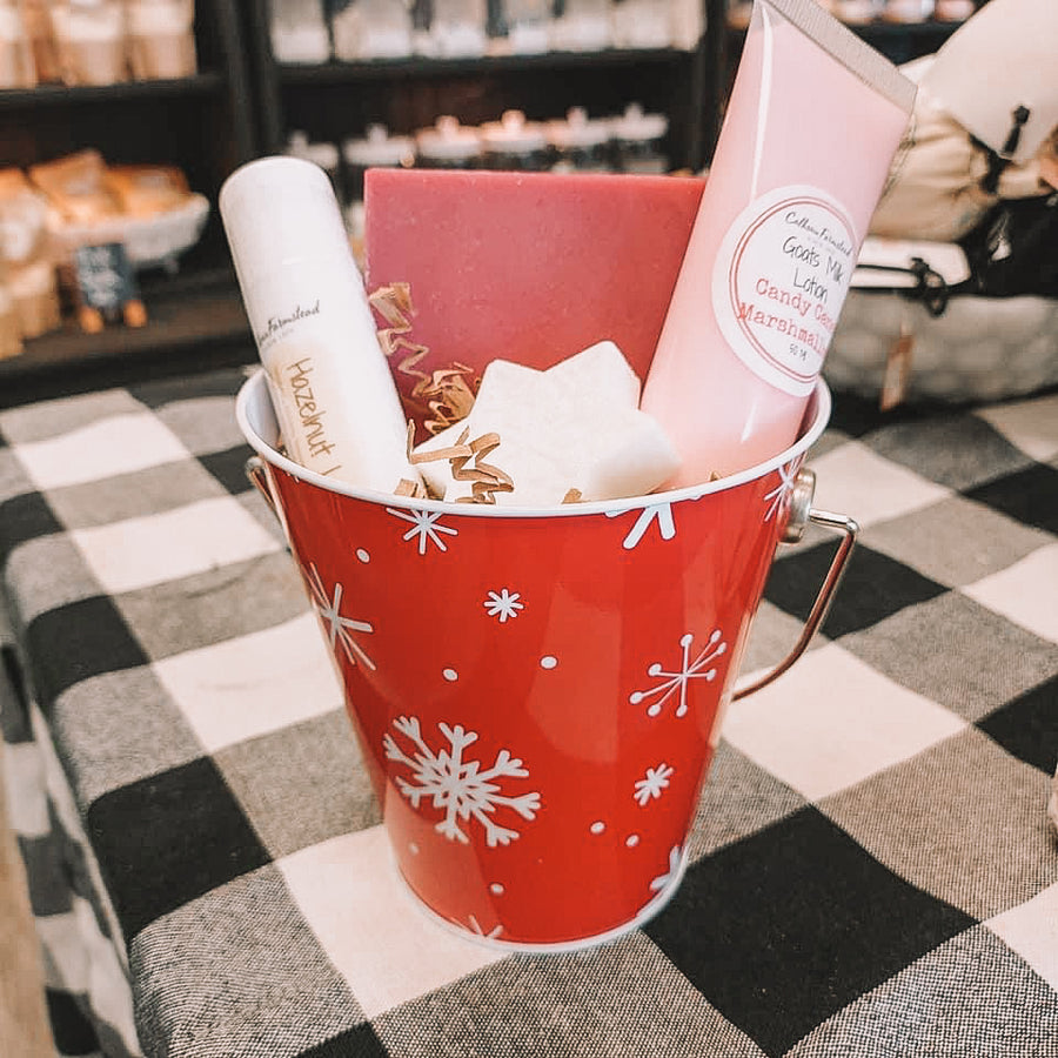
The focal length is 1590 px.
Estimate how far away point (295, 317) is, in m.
0.312
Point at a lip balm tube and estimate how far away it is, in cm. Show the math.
Pixel: (314, 323)
Edges: (260, 159), (368, 488)
Size in the image = √((368 − 260)² + (488 − 159)²) = 346 px
Real size ≈ 6.8 cm
Distance = focal length × real size / size in the image = 1590 × 6.8 / 346 = 31.2 cm
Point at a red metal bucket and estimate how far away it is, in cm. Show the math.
Pixel: (538, 674)
Edges: (261, 373), (684, 843)
Size in the image = √((684 − 261)² + (843 − 373)²) = 632 px
Real size ≈ 11.6 cm
Distance = focal length × real size / size in the image = 1590 × 11.6 / 632 = 29.2 cm
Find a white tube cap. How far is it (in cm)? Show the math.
Pixel: (280, 216)
Edges: (223, 221), (340, 211)
Size in the image = √((340 − 223)² + (221 − 211)²) = 117 px
Real size ≈ 2.3 cm
Distance = focal length × real size / size in the image = 1590 × 2.3 / 117 = 31.3 cm
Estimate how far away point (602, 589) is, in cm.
27.5
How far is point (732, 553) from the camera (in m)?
0.287
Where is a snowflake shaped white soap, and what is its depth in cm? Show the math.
Pixel: (562, 432)
Edges: (419, 446), (658, 427)
Size in the image = √((658 − 419)² + (446 − 427)²) = 240 px
Real size ≈ 4.5 cm
Distance = focal length × real size / size in the image = 1590 × 4.5 / 240 = 29.8 cm
